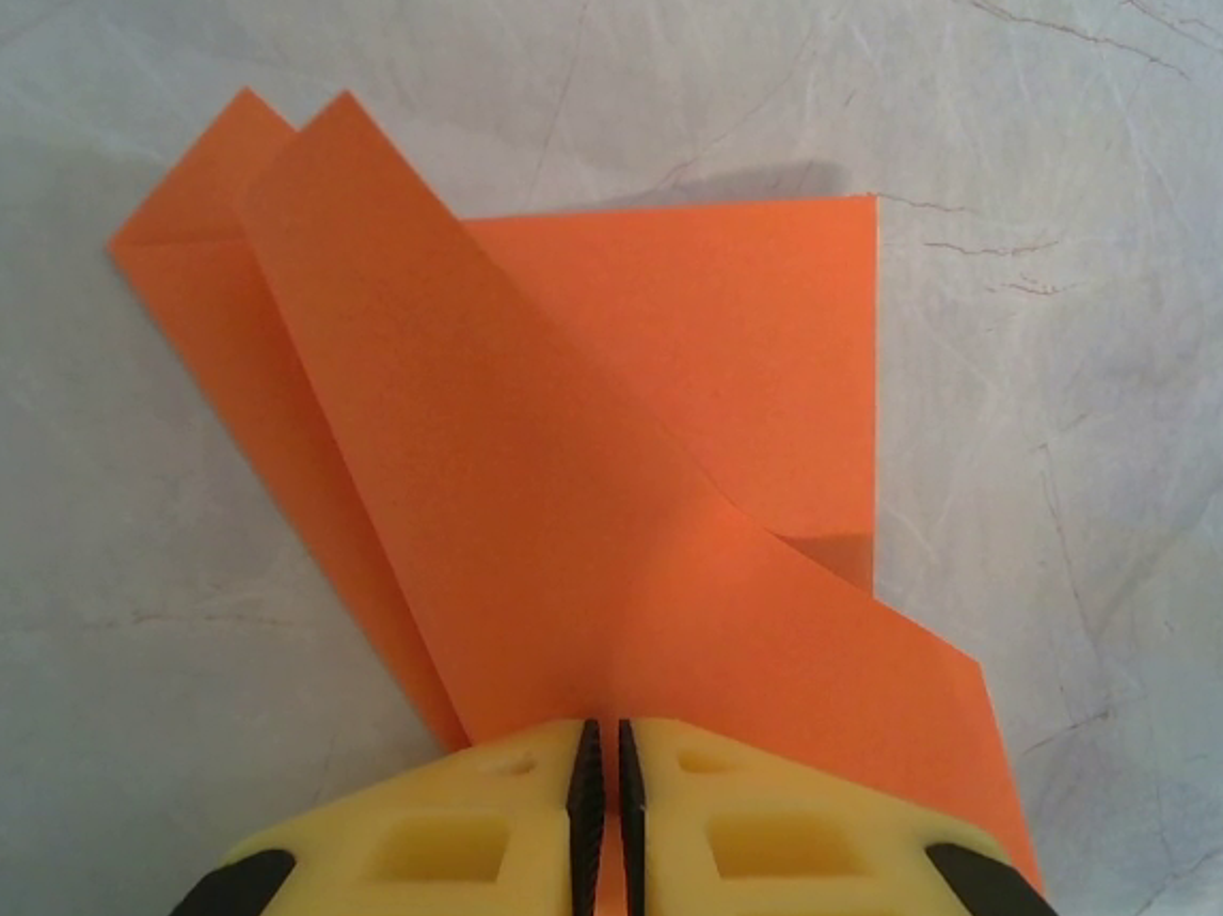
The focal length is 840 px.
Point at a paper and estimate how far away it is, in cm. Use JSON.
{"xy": [521, 428], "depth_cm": 7.6}
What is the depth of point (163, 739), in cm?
7.2
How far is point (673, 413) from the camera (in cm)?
8.8
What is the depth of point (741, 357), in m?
0.092
